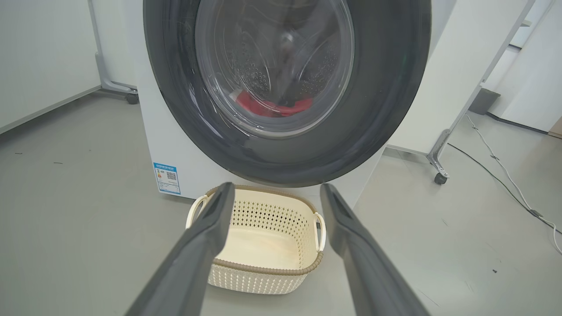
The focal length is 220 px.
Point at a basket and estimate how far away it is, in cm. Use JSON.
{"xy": [266, 255], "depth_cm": 59.0}
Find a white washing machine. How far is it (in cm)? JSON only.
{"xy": [279, 79], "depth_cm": 49.3}
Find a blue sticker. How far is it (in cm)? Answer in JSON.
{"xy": [167, 172], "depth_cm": 60.7}
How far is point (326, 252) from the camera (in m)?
0.633
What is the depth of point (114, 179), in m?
0.701
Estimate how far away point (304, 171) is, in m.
0.431
